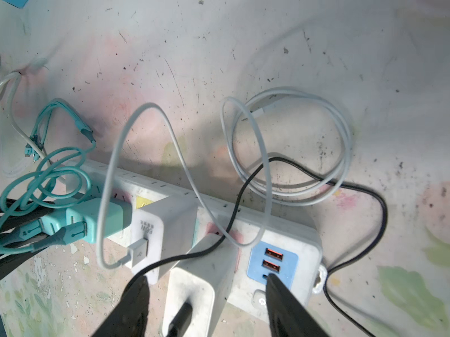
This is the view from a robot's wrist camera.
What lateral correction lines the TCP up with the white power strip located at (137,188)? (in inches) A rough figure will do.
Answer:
Roughly 3 inches to the left for the white power strip located at (137,188).
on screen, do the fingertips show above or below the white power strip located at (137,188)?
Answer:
The fingertips appear below the white power strip located at (137,188) in the image.
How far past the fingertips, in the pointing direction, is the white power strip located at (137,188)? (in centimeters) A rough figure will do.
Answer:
10 centimeters from the fingertips.
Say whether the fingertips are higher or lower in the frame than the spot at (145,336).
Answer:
The fingertips are higher in the frame.
